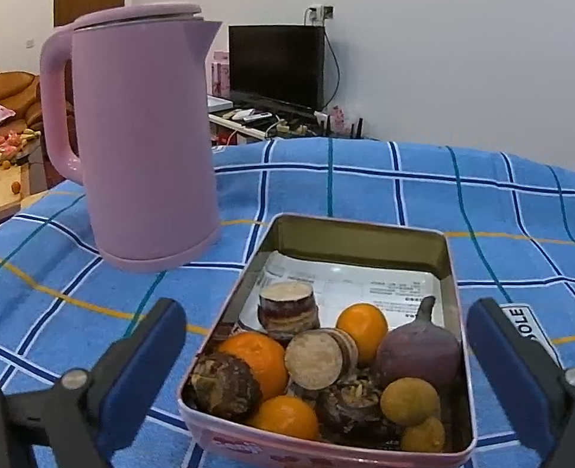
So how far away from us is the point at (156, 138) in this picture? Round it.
~27 cm

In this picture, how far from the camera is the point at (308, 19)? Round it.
~167 cm

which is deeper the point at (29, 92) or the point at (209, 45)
The point at (29, 92)

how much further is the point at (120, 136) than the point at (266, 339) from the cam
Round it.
~5 cm

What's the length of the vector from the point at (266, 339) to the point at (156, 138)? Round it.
~17 cm

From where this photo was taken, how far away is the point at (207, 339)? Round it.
~20 cm

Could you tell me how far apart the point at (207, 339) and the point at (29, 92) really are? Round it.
~372 cm

